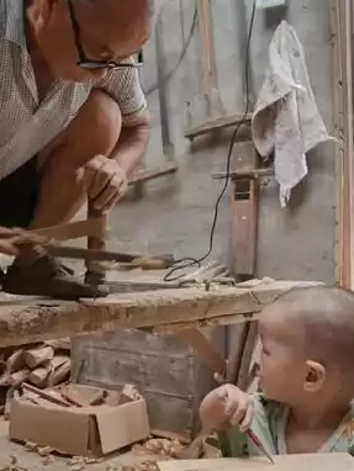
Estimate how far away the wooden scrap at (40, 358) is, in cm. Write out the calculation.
Endpoints: (24, 361), (54, 351)
Actual size ≈ 12.2 cm
Size in pixels = √((54 - 24)² + (361 - 351)²) = 32 px
Focal length ≈ 730 px
Depth = focal length × actual size / size in pixels = 730 × 12.2 / 32 = 278.3 cm
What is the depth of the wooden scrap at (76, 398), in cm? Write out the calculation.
Endpoints: (60, 390), (88, 407)
Actual size ≈ 10.8 cm
Size in pixels = √((88 - 60)² + (407 - 390)²) = 33 px
Depth = focal length × actual size / size in pixels = 730 × 10.8 / 33 = 238.9 cm
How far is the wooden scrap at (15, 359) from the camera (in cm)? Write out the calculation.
Endpoints: (23, 349), (9, 372)
Actual size ≈ 10.5 cm
Size in pixels = √((23 - 9)² + (372 - 349)²) = 27 px
Depth = focal length × actual size / size in pixels = 730 × 10.5 / 27 = 283.9 cm
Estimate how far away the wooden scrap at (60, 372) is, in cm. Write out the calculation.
Endpoints: (71, 361), (46, 386)
Actual size ≈ 13.7 cm
Size in pixels = √((71 - 46)² + (386 - 361)²) = 35 px
Depth = focal length × actual size / size in pixels = 730 × 13.7 / 35 = 285.7 cm
